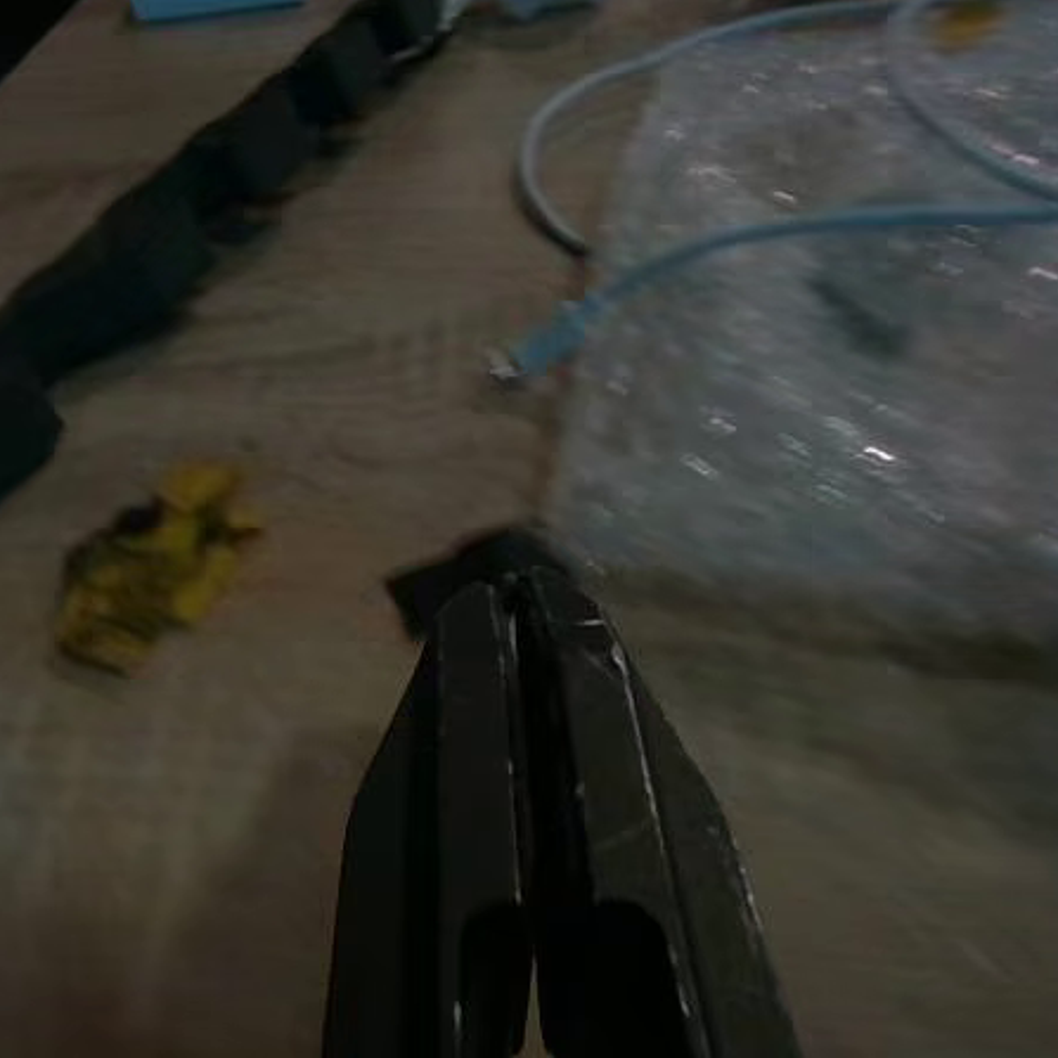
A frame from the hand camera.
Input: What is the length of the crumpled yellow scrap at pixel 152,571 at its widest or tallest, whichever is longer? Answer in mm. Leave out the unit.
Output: 45
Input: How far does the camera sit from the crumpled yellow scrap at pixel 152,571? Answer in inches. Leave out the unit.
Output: 7.0
